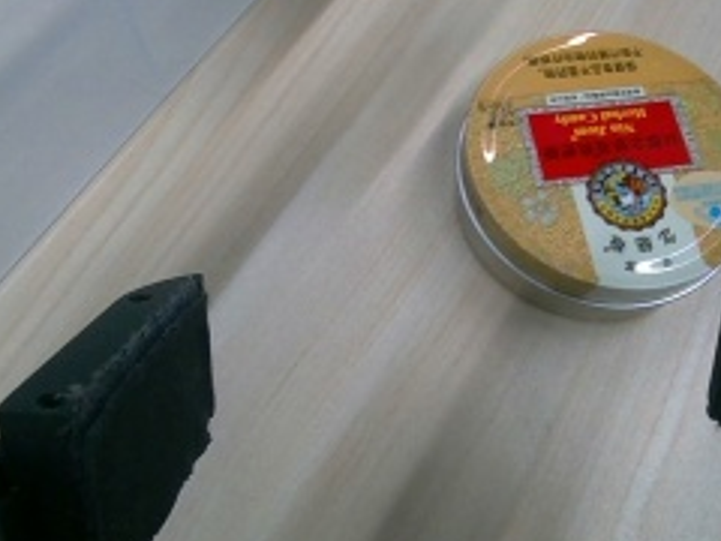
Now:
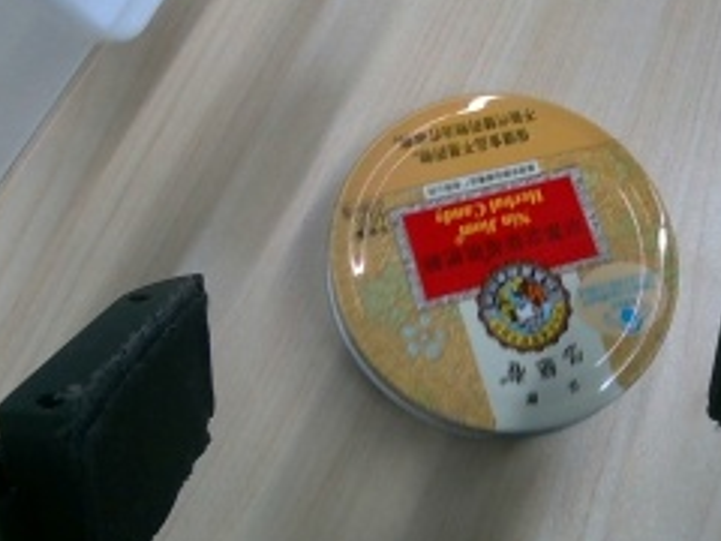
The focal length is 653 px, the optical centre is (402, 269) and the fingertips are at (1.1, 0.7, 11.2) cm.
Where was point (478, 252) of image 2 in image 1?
[590, 149]
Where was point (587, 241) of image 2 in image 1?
[682, 152]
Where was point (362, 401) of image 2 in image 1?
[472, 277]
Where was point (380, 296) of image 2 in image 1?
[505, 172]
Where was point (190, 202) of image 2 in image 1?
[337, 110]
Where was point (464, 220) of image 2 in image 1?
[578, 124]
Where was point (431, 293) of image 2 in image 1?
[548, 175]
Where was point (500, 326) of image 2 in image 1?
[605, 207]
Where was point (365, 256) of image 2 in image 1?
[495, 141]
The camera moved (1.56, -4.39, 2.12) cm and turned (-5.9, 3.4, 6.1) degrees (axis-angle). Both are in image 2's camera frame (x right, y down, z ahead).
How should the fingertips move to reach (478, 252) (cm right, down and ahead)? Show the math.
In image 1: (590, 149)
Lens distortion: small
Without the rotation = (590, 149) rotated by (5.9, -3.4, -6.1) degrees = (536, 63)
Parallax in y = 63 − 252 = -189 px
Pixels from centre = 63 − 269 = -206 px
Depth = (focal length × move down − pixels from centre × move ahead) / parallax = (653 × (-4.39) − (-206) × 2.12) / (-189) = (-2866.67 − (-436.72)) / (-189) = -2429.95 / (-189) = 12.9 cm
Right of the camera = (x − centre x) × depth / focal length = (478 − 402) × 12.9 / 653 = 1.5 cm
Down from the camera = (y − centre y) × depth / focal length = (252 − 269) × 12.9 / 653 = -0.3 cm
From the fingertips = (right, down, depth) − fingertips = (1.5, -0.3, 12.9) − (1.1, 0.7, 11.2) = (0.4, -1.0, 1.7) cm
Between the fingers? no
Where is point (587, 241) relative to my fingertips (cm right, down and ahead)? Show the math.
In image 1: (682, 152)
Lens distortion: small
Without the rotation = (682, 152) rotated by (5.9, -3.4, -6.1) degrees = (626, 57)
Parallax in y = 57 − 241 = -184 px
Pixels from centre = 57 − 269 = -212 px
Depth = (focal length × move down − pixels from centre × move ahead) / parallax = (653 × (-4.39) − (-212) × 2.12) / (-184) = (-2866.67 − (-449.44)) / (-184) = -2417.23 / (-184) = 13.1 cm
Right of the camera = (x − centre x) × depth / focal length = (587 − 402) × 13.1 / 653 = 3.7 cm
Down from the camera = (y − centre y) × depth / focal length = (241 − 269) × 13.1 / 653 = -0.6 cm
From the fingertips = (right, down, depth) − fingertips = (3.7, -0.6, 13.1) − (1.1, 0.7, 11.2) = (2.6, -1.3, 1.9) cm
Between the fingers? no
